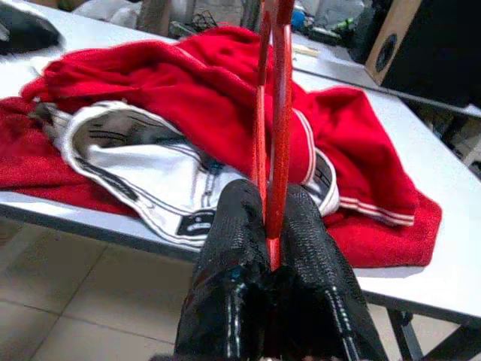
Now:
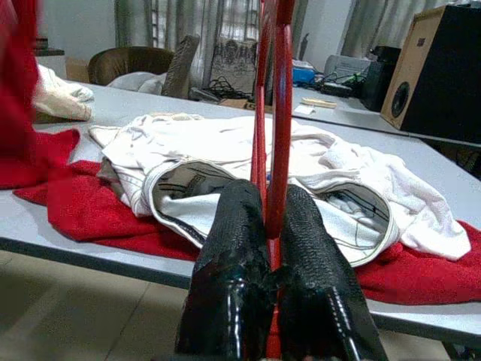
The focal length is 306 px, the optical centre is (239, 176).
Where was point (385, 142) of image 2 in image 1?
hidden
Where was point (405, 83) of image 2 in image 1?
[393, 34]
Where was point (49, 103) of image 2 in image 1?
out of view
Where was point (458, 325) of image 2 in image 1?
[382, 289]
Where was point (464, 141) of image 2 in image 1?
[441, 103]
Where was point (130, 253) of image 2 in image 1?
[55, 204]
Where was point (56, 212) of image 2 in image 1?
out of view
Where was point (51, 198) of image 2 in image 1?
out of view
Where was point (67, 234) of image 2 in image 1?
out of view
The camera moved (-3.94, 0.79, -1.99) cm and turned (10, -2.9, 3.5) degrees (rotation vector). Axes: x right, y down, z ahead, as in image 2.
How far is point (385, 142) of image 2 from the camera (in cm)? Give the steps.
In image 1: hidden, so can't triangulate
Estimated depth ~ 77.3 cm
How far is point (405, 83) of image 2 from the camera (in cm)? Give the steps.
In image 1: (393, 34)
Lens distortion: small
Without the rotation = (393, 34) rotated by (-10, 2.9, -3.5) degrees = (395, 83)
Disparity in x = 395 - 405 = -10 px
Pixels from centre = 395 - 239 = 156 px
Depth = (focal length * move right - pixels from centre * move ahead) / disparity = (306 * (-3.94) - 156 * (-1.99)) / (-10) = (-1205.64 - (-310.44)) / (-10) = -895.2 / (-10) = 89.5 cm
